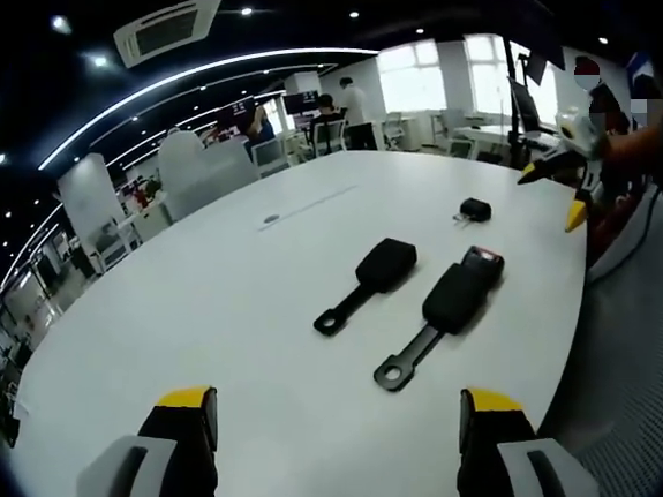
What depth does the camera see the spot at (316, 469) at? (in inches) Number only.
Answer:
5.0
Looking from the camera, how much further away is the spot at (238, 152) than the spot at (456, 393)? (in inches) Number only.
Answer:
37.4
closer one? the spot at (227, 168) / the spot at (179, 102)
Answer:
spot at (227, 168)
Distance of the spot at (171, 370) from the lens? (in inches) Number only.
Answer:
9.4
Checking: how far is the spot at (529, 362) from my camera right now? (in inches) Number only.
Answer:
5.9
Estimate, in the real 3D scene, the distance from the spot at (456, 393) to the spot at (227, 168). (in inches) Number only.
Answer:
48.1
